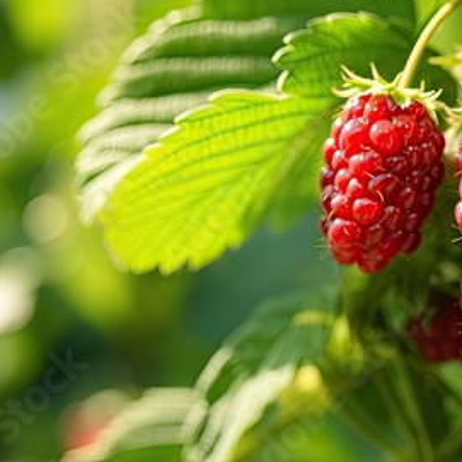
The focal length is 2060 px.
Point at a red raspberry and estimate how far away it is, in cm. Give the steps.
Position in the image: (379, 179)
Edges: (362, 270), (392, 99)
Span in the image = √((392 - 362)² + (270 - 99)²) = 174 px
Physical span ≈ 2.4 cm
Distance = focal length × physical span / span in the image = 2060 × 2.4 / 174 = 28.4 cm
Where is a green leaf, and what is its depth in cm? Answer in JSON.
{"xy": [213, 51], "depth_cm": 33.5}
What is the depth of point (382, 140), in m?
0.282
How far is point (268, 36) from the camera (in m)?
0.332
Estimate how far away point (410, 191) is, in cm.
28.3
